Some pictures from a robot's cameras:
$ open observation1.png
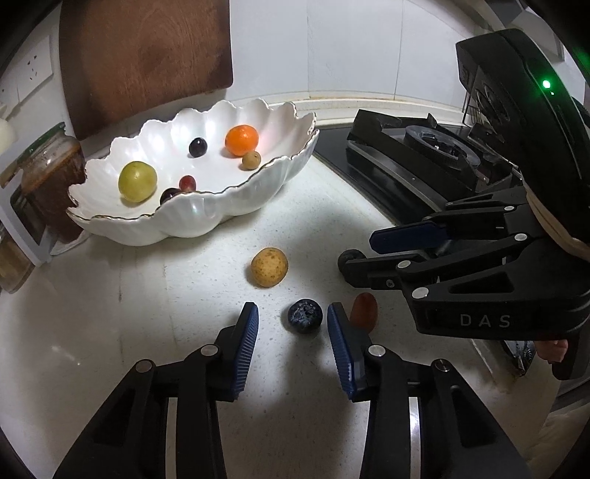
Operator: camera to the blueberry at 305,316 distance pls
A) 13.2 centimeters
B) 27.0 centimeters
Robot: A) 13.2 centimeters
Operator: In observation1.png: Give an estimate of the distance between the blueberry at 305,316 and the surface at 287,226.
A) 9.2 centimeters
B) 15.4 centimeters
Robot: A) 9.2 centimeters
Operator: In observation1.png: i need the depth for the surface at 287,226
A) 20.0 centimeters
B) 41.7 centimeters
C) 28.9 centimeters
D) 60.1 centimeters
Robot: A) 20.0 centimeters
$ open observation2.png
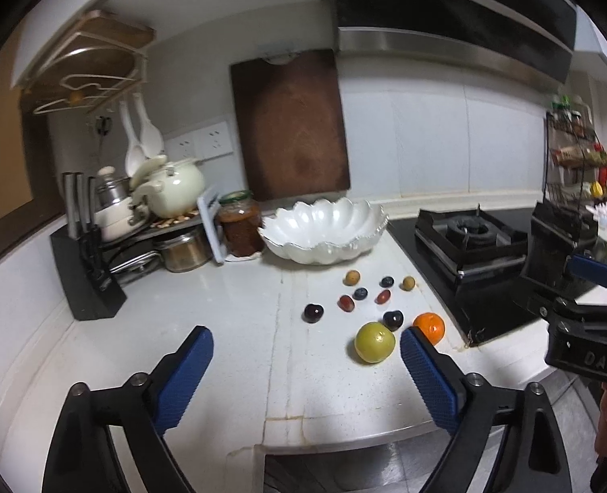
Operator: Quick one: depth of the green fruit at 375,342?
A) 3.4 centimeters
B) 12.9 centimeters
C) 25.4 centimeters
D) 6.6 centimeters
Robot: C) 25.4 centimeters
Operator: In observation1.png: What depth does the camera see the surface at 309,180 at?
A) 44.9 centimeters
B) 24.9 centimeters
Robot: B) 24.9 centimeters
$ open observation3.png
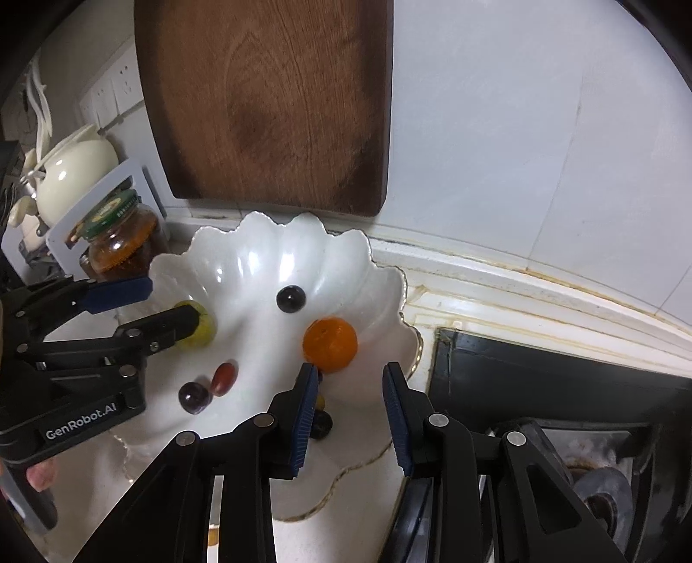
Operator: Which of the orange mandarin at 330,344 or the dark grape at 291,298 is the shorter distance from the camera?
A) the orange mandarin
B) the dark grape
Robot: A) the orange mandarin
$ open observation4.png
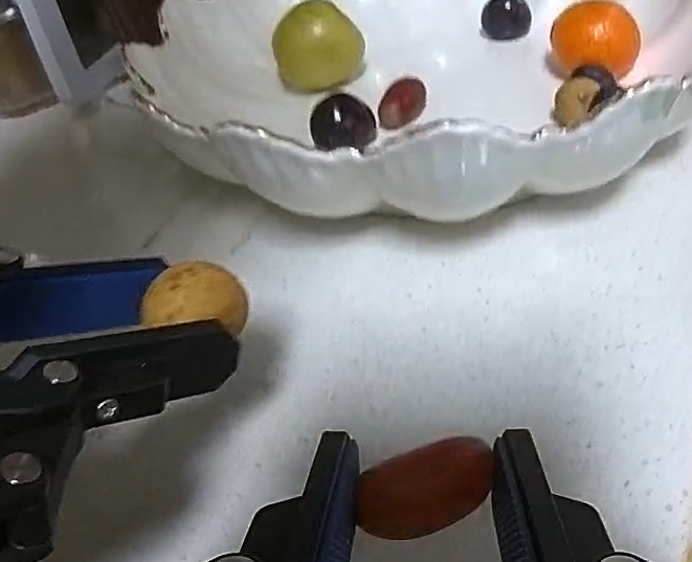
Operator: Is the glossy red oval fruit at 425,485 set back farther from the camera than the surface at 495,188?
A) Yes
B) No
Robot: B) No
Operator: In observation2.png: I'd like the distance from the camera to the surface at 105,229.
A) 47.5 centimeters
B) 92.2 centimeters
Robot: A) 47.5 centimeters
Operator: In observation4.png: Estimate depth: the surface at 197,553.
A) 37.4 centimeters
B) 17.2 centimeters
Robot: B) 17.2 centimeters
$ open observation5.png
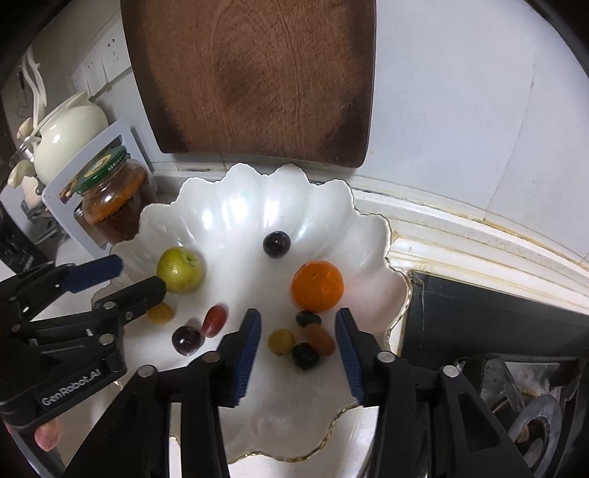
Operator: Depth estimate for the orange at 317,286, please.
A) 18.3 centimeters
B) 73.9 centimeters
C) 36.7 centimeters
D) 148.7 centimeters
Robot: A) 18.3 centimeters
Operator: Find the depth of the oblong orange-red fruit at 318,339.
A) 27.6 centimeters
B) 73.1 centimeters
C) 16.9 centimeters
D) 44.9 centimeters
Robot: C) 16.9 centimeters
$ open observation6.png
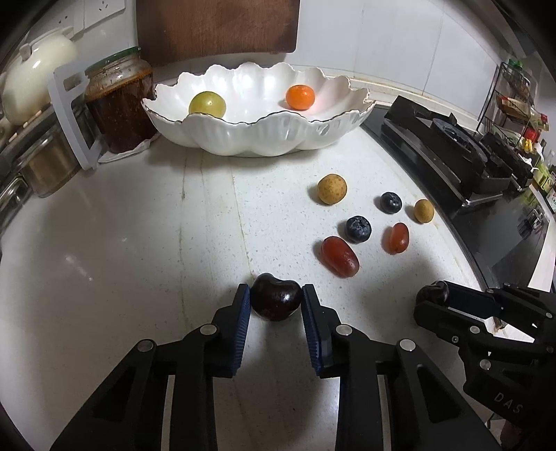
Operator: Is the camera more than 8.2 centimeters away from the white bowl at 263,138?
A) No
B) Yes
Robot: B) Yes
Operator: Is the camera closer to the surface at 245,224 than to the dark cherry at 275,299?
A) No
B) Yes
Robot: A) No
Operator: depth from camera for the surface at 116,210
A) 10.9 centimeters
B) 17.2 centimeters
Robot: B) 17.2 centimeters
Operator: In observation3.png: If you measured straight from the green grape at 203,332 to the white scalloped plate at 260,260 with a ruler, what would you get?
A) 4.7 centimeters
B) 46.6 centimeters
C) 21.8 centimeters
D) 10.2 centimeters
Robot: D) 10.2 centimeters
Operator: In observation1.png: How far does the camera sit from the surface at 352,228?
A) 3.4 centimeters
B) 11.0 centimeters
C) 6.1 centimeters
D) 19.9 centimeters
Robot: D) 19.9 centimeters
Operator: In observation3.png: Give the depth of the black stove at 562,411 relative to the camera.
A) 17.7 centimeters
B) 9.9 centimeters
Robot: A) 17.7 centimeters
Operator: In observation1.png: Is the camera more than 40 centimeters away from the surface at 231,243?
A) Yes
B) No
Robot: B) No
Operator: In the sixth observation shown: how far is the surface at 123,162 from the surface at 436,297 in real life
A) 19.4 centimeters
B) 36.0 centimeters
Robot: B) 36.0 centimeters
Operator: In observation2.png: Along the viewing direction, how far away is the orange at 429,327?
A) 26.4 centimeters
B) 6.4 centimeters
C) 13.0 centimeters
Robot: A) 26.4 centimeters
